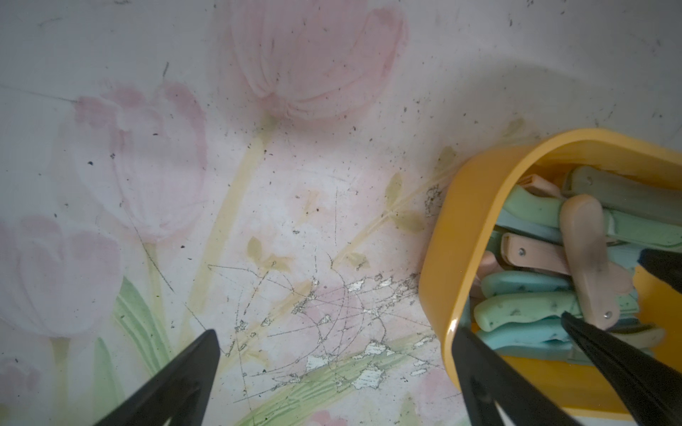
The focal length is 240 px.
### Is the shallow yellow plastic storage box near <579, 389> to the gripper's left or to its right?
right

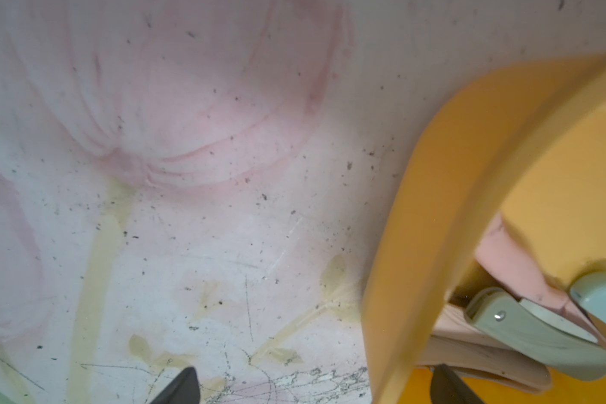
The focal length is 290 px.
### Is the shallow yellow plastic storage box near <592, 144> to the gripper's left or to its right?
right

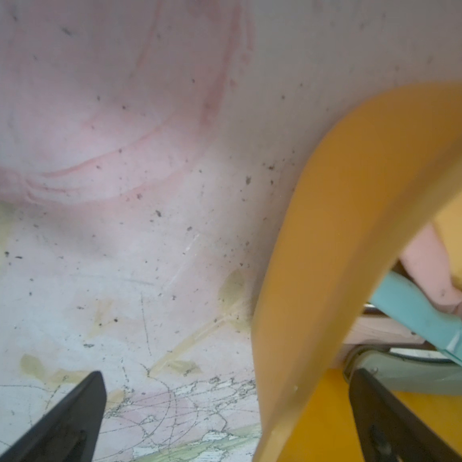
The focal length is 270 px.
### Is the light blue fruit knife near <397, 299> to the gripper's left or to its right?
right

